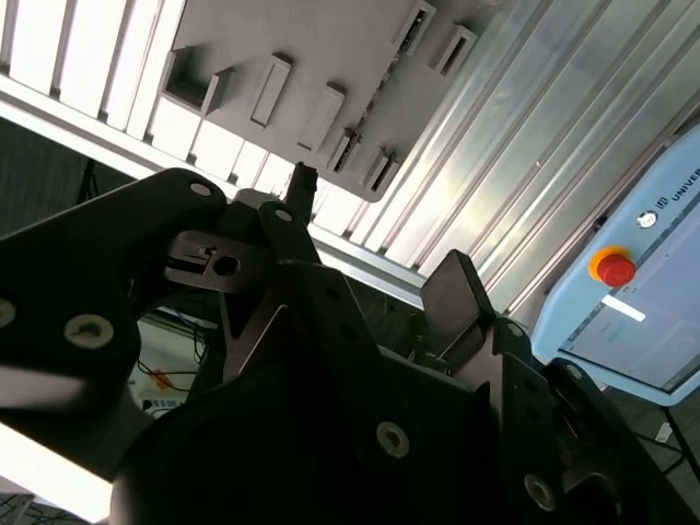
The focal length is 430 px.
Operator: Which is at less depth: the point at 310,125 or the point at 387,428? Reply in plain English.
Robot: Closer: the point at 387,428
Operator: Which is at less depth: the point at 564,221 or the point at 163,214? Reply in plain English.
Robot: Closer: the point at 163,214
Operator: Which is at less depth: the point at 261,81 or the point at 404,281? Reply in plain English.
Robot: Closer: the point at 261,81
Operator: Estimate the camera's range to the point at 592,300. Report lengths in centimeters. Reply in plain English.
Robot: It's roughly 41.9 cm from the lens.
